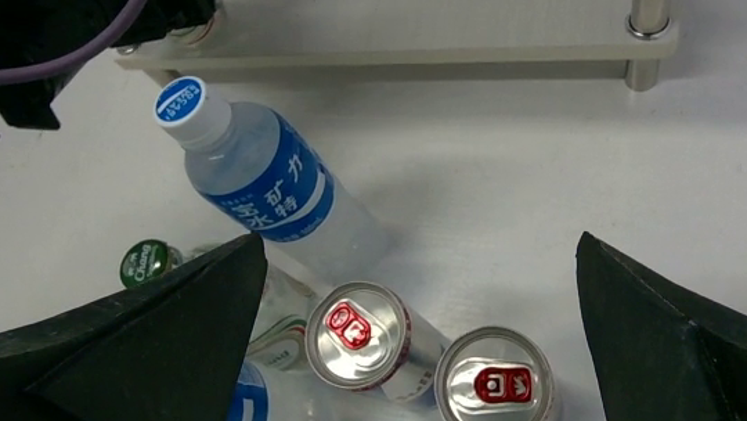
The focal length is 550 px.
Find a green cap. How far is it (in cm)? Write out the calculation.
Position in the image: (151, 258)
Edges: (120, 273), (171, 248)
Size in the image = √((171 − 120)² + (273 − 248)²) = 57 px
Actual size ≈ 2.7 cm
Distance from the camera = focal length × actual size ÷ size in the image = 550 × 2.7 ÷ 57 = 26.1 cm
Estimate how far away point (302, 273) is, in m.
0.433
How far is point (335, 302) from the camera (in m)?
0.273
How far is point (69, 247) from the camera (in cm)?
50.7
